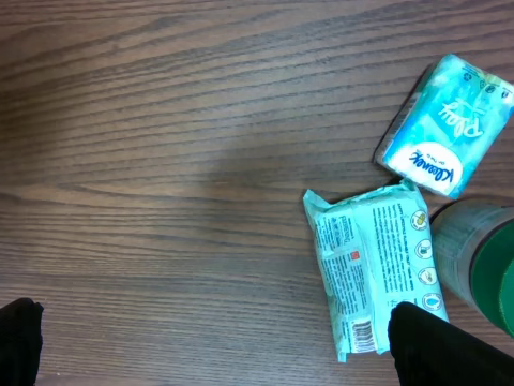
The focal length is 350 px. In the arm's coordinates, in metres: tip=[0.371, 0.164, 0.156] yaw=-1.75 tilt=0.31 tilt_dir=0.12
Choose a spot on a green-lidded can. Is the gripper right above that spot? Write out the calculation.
Green-lidded can: pixel (501, 245)
Where the gripper would land: (245, 210)
Offset right in the picture: about 0.129 m
Offset up in the picture: about 0.000 m
Picture right, in the arm's axes = (cos(yaw), sin(yaw)) = (cos(-1.75), sin(-1.75)) = (-0.178, -0.984)
Picture up, in the arm's axes = (-sin(yaw), cos(yaw)) = (0.984, -0.178)
Move = offset right * picture right + offset up * picture up = 0.129 * (-0.178, -0.984) + 0.000 * (0.984, -0.178) = (-0.023, -0.127) m
Target = tip + move = (0.371, 0.164) + (-0.023, -0.127) = (0.348, 0.037) m
Distance to move = sqrt((-0.023)^2 + (-0.127)^2) = 0.129 m
Lined up (within 0.02 m)? 0.129 >= 0.02, so no
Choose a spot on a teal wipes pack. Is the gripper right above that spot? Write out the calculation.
Teal wipes pack: pixel (371, 228)
Where the gripper would land: (245, 210)
Offset right in the picture: about 0.080 m
Offset up in the picture: about -0.004 m
Picture right, in the arm's axes = (cos(yaw), sin(yaw)) = (cos(-1.75), sin(-1.75)) = (-0.178, -0.984)
Picture up, in the arm's axes = (-sin(yaw), cos(yaw)) = (0.984, -0.178)
Move = offset right * picture right + offset up * picture up = 0.080 * (-0.178, -0.984) + (-0.004) * (0.984, -0.178) = (-0.018, -0.078) m
Target = tip + move = (0.371, 0.164) + (-0.018, -0.078) = (0.353, 0.086) m
Distance to move = sqrt((-0.018)^2 + (-0.078)^2) = 0.080 m
Lined up (within 0.02 m)? 0.080 >= 0.02, so no
